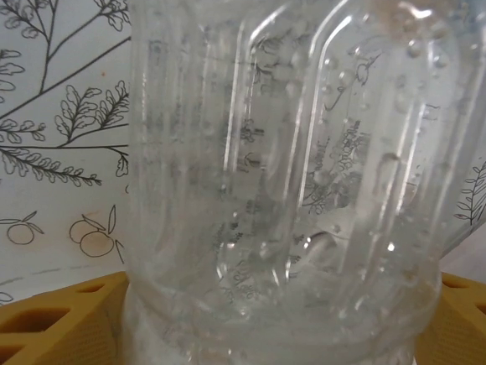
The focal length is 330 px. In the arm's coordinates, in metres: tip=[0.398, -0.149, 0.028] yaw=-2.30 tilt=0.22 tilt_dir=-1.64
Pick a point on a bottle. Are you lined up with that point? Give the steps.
Bottle: at (310, 96)
Where the gripper would land: (261, 252)
Error right in the image ≈ 0.016 m
Error up in the image ≈ 0.050 m
Image right, in the arm's axes = (cos(yaw), sin(yaw)) = (cos(-2.30), sin(-2.30)) = (-0.666, -0.746)
Image up, in the arm's axes = (-sin(yaw), cos(yaw)) = (0.746, -0.666)
Move = error right × image right + error up × image up = 0.016 × (-0.666, -0.746) + 0.050 × (0.746, -0.666) = (0.027, -0.045) m
Target = tip + move = (0.398, -0.149) + (0.027, -0.045) = (0.425, -0.194) m
Length of the move = √(0.027² + (-0.045)²) = 0.052 m
Lined up (within 0.02 m)? 0.052 ≥ 0.02, so no
